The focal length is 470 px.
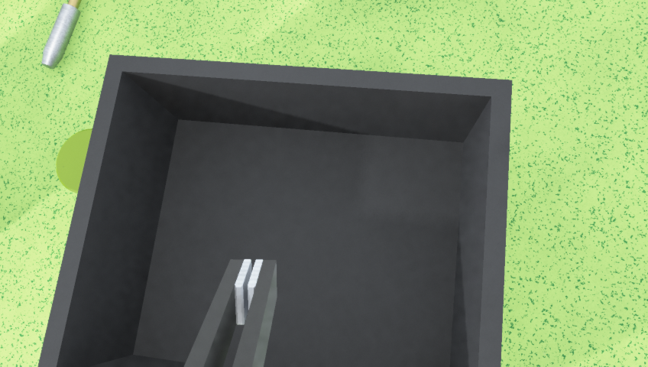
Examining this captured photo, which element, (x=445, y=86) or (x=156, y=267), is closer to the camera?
(x=445, y=86)

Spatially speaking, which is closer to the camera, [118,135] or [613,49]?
[118,135]

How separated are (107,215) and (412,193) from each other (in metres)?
0.131

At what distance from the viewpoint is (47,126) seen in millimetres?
250

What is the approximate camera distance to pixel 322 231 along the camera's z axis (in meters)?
0.219

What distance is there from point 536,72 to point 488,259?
117mm

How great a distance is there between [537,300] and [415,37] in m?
0.138

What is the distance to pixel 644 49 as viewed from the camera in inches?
8.85

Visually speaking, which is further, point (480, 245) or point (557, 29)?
point (557, 29)

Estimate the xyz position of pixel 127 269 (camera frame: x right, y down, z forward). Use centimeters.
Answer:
(-8.5, 3.7, 20.4)

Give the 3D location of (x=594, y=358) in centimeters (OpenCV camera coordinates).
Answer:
(11.4, 7.4, 19.8)

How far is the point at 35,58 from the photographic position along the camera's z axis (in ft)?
0.852

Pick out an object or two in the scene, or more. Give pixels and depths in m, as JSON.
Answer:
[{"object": "plug", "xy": [61, 34], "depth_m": 0.252}, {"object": "bin", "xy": [296, 191], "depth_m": 0.225}]

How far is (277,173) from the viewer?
22.7 cm

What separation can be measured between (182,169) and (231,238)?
1.71 inches

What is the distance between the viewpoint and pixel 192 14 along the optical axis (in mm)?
255

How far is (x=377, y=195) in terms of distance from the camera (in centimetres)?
22.0

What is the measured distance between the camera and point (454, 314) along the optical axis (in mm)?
202
